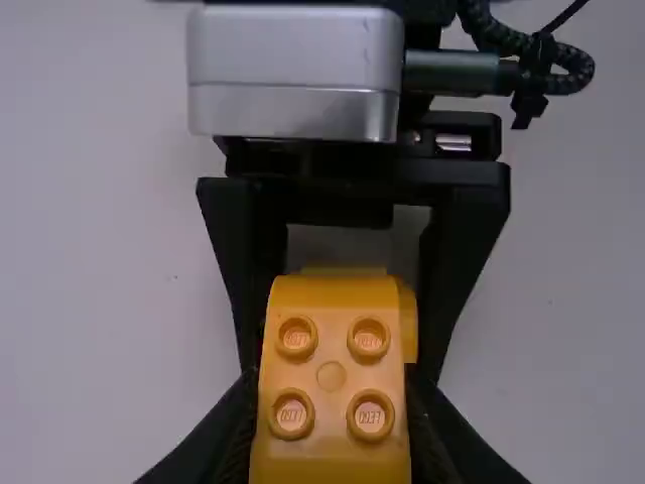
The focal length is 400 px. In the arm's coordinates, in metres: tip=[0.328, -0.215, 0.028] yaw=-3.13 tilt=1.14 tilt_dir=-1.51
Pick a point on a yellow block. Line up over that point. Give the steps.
Yellow block: pixel (339, 332)
Going straight down, the gripper lands at: (333, 388)
Offset right in the image ~ 0.003 m
Offset up in the image ~ 0.010 m
Image right, in the arm's axes = (cos(yaw), sin(yaw)) = (cos(-3.13), sin(-3.13)) = (-1.000, -0.012)
Image up, in the arm's axes = (-sin(yaw), cos(yaw)) = (0.012, -1.000)
Move = offset right * image right + offset up * image up = 0.003 * (-1.000, -0.012) + 0.010 * (0.012, -1.000) = (-0.003, -0.010) m
Goal = tip + move = (0.328, -0.215) + (-0.003, -0.010) = (0.325, -0.225) m
Length of the move = sqrt((-0.003)**2 + (-0.010)**2) = 0.010 m
Lined up to begin with (within 0.02 m)? 0.010 < 0.02, so yes
